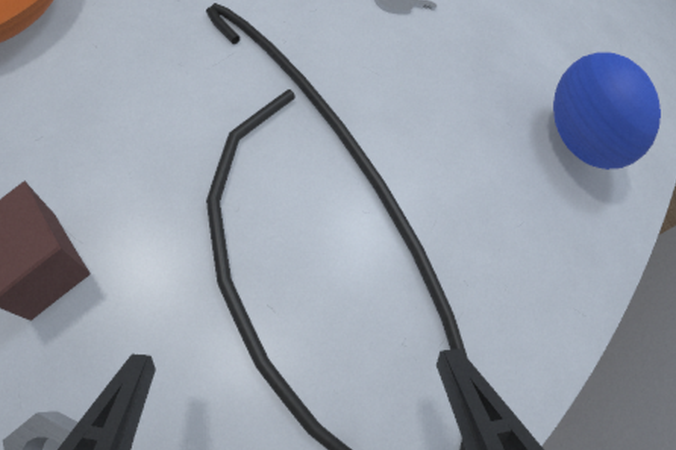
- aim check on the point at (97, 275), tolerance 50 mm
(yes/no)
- no
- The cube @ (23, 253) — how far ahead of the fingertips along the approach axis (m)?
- 0.023 m
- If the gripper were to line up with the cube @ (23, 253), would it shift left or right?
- left
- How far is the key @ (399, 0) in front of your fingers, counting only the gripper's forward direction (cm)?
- 19.4 cm
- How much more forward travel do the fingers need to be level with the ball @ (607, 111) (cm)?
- 8.8 cm
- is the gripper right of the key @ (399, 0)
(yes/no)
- no
